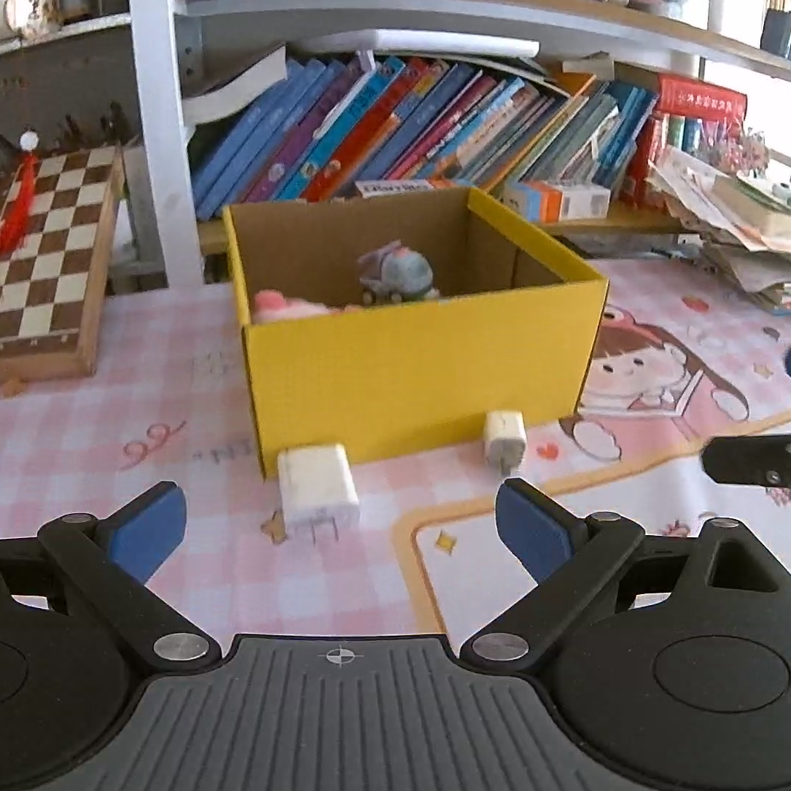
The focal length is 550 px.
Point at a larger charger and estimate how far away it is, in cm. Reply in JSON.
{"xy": [318, 485], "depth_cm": 31.2}
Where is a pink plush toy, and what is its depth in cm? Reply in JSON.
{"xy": [285, 302], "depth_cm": 36.7}
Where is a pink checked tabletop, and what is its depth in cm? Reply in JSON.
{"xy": [63, 436], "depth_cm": 38.1}
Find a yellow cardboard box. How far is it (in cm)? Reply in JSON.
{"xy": [412, 371], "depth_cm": 32.5}
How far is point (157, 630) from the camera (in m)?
0.06
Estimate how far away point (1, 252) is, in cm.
45.7
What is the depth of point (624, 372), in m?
0.44
